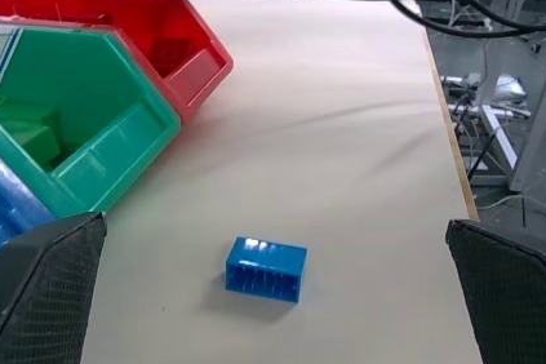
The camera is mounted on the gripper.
**Question:** For my lab report, what is the width of the blue block? Tell me briefly.
**Answer:** The breadth of the blue block is about 3.2cm.

**Question:** How far back from the lens is the blue block? Tell me briefly.
**Answer:** Measured from the camera, the blue block is 20.6cm away.

